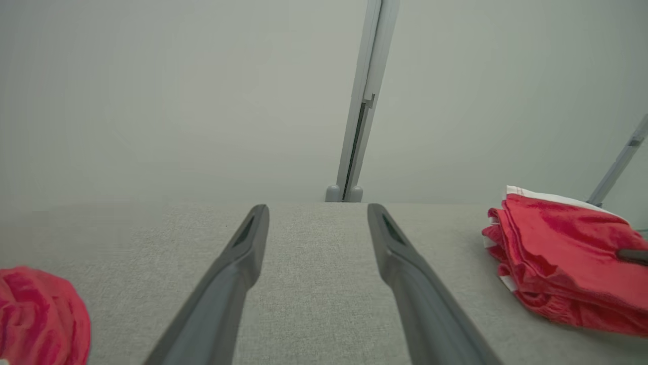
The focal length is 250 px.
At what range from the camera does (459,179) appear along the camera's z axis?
0.797 meters

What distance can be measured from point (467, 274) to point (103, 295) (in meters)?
0.368

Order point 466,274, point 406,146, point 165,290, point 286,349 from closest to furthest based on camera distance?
point 286,349 < point 165,290 < point 466,274 < point 406,146

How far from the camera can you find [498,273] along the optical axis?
0.287 metres

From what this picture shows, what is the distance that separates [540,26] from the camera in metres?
0.598

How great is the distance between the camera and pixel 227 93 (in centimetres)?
56.9

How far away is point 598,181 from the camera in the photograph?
89.0 centimetres

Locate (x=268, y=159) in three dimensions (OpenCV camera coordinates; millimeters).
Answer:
(-147, -87, 664)

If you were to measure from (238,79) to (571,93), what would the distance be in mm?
936

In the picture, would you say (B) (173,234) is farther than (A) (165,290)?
Yes

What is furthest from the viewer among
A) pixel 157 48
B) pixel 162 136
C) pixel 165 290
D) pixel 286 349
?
pixel 162 136

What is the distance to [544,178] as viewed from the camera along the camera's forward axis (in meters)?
0.843

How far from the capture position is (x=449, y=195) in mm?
826

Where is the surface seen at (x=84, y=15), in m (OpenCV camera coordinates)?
(-0.464, -0.342, 0.451)

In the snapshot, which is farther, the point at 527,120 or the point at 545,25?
the point at 527,120

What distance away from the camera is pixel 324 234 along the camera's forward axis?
1.065 ft

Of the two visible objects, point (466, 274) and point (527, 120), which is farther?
point (527, 120)

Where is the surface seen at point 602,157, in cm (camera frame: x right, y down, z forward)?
(99.2, -12.0, 83.5)

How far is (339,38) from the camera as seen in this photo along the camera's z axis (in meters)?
0.553

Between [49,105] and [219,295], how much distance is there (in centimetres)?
75.6

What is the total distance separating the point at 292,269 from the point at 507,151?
0.820 metres

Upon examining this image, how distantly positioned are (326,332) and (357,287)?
0.194ft

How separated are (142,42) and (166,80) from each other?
8.0cm
